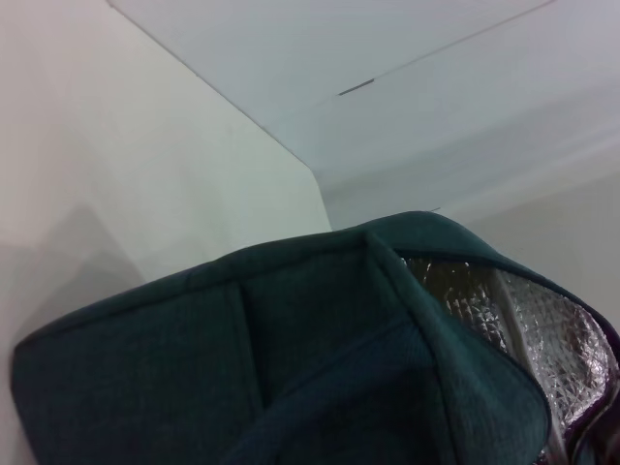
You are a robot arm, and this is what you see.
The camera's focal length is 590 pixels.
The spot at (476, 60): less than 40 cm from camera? no
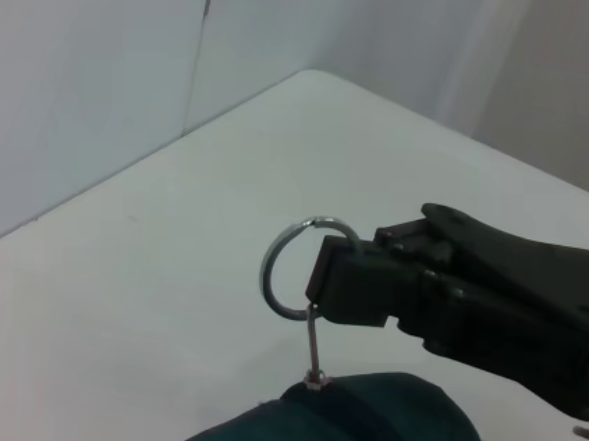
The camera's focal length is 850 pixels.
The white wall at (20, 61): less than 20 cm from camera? no
